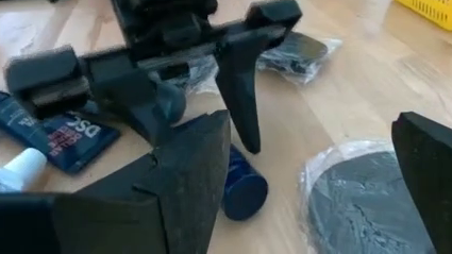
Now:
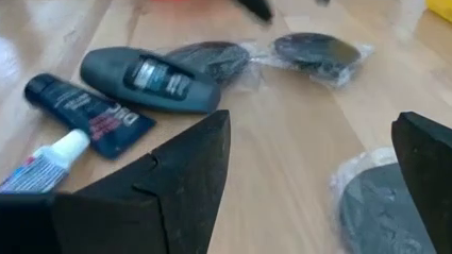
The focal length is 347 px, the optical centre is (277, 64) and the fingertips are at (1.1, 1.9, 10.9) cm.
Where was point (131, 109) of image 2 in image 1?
[92, 122]
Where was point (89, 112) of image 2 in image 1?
[47, 127]
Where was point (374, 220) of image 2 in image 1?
[344, 215]
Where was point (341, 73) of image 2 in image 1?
[309, 69]
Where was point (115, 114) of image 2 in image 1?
[75, 127]
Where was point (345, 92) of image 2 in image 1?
[312, 88]
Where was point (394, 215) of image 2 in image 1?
[363, 208]
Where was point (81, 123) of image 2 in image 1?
[38, 140]
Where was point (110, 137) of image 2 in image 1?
[69, 152]
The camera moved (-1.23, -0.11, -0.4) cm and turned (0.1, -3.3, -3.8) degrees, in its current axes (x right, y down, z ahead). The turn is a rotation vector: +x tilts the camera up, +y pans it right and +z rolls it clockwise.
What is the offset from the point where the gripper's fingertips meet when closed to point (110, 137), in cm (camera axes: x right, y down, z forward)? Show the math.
In image 1: (69, 152)
Lens distortion: small
Without the rotation = (69, 152) rotated by (-0.1, 3.3, 3.8) degrees = (90, 137)
Disparity in x = 90 - 110 = -20 px
Pixels from centre = 90 - 277 = -187 px
Depth = (focal length * move right - pixels from centre * move ahead) / disparity = (347 * (-1.23) - (-187) * (-0.4)) / (-20) = (-426.81 - 74.8) / (-20) = -501.61 / (-20) = 25.1 cm
Right of the camera ~ -12.2 cm
Down from the camera ~ 5.4 cm
From the fingertips = (right, down, depth) - fingertips = (-12.2, 5.4, 25.1) - (1.1, 1.9, 10.9) = (-13.3, 3.5, 14.2) cm
Is that point where the fingertips would close? no
